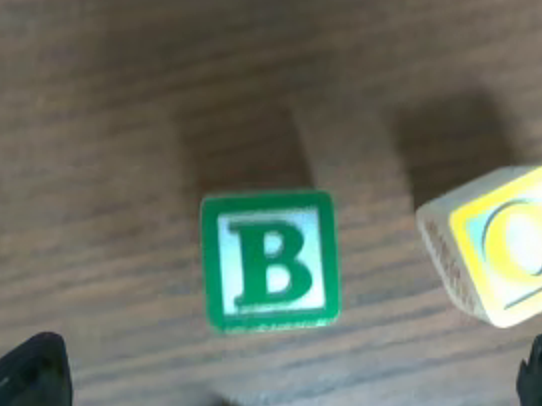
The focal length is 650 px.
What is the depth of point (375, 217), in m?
0.18
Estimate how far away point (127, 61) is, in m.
0.18
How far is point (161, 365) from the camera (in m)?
0.17
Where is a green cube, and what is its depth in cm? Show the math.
Location: (271, 249)
Edges: (266, 192), (275, 328)
Apparent size = sqrt((275 - 266)^2 + (328 - 192)^2) = 136 px
True size: about 3.0 cm
Distance = focal length * true size / apparent size = 650 * 3.0 / 136 = 14.3 cm
